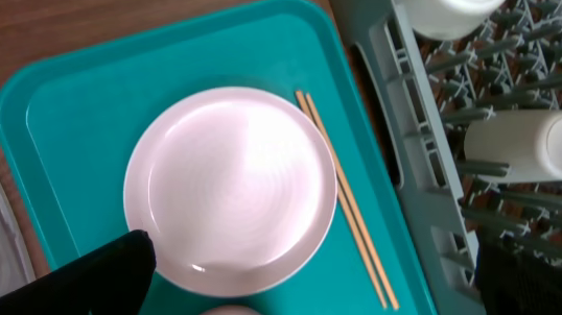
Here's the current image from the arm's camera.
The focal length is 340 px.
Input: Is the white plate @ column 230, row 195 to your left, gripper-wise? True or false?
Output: true
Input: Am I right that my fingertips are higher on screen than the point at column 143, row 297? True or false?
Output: true
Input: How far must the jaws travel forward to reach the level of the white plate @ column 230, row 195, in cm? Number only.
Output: 18.8
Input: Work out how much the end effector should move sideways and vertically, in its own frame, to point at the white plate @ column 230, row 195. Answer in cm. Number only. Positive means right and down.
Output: -8.1, 12.4
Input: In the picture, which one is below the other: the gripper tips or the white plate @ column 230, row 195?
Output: the gripper tips
